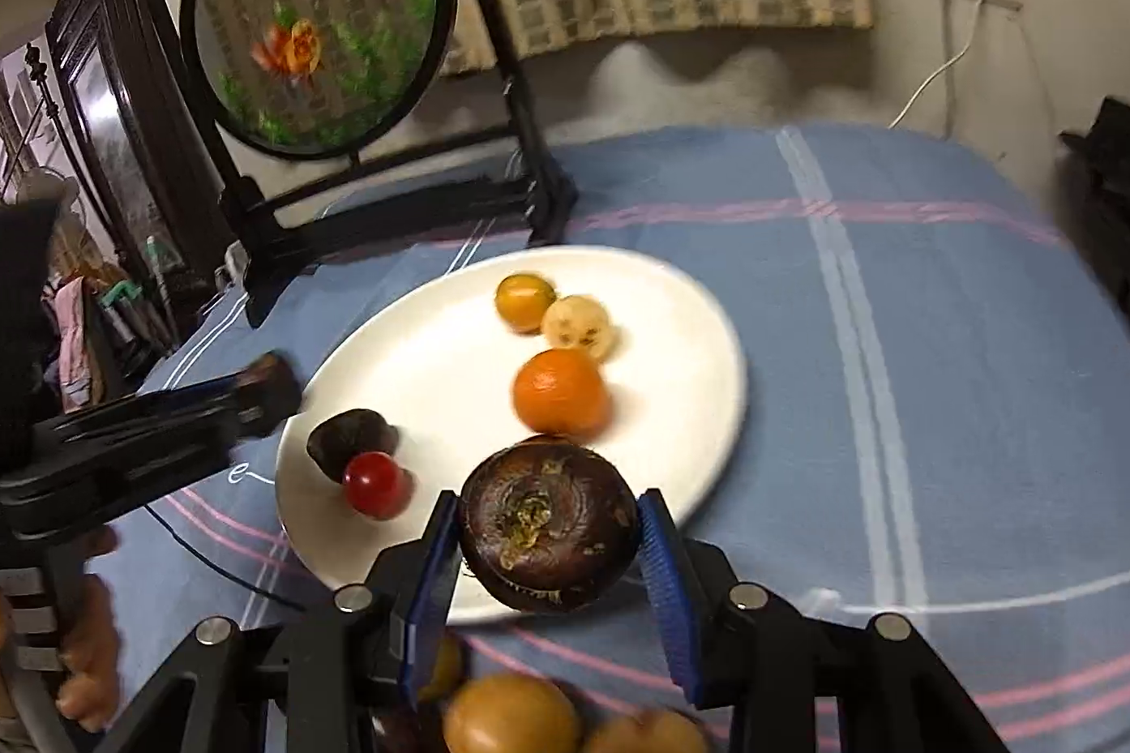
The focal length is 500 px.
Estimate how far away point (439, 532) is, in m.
0.10
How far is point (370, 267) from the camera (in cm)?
47.7
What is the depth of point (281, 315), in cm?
46.2
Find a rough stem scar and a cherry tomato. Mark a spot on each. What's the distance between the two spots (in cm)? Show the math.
Rough stem scar: pixel (532, 515), depth ≈ 10.4 cm
Cherry tomato: pixel (375, 485), depth ≈ 22.7 cm
Offset in the image plane ≈ 8.5 cm
Depth offset = 22.7 - 10.4 = 12.3 cm
Distance = √(offset in the image plane² + depth offset²) = √(8.5² + 12.3²) = 15.0 cm
